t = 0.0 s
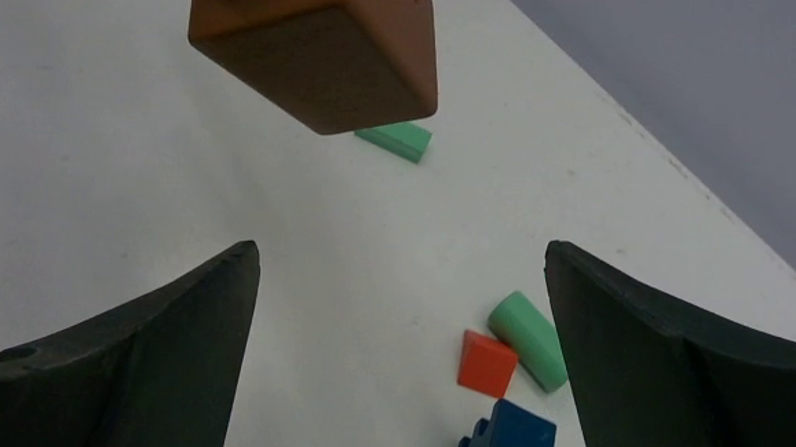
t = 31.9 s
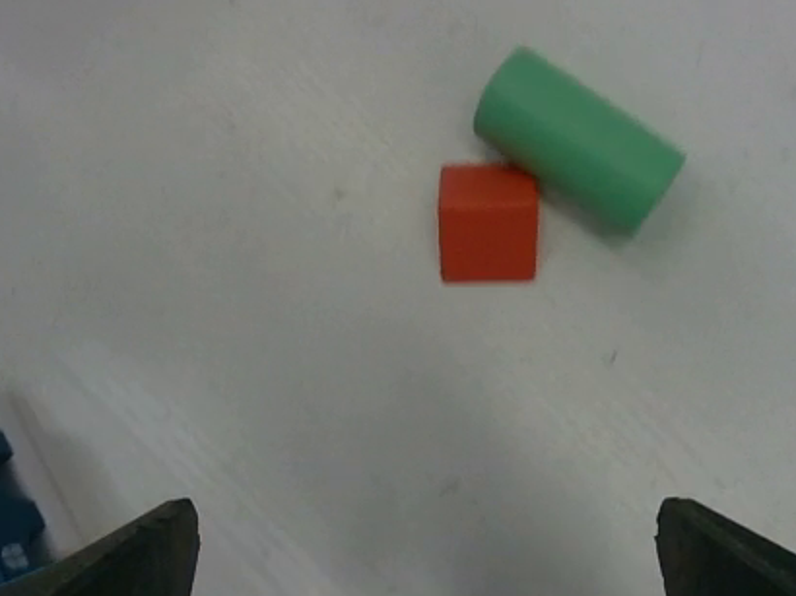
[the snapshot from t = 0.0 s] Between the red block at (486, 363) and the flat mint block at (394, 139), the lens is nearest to the red block.
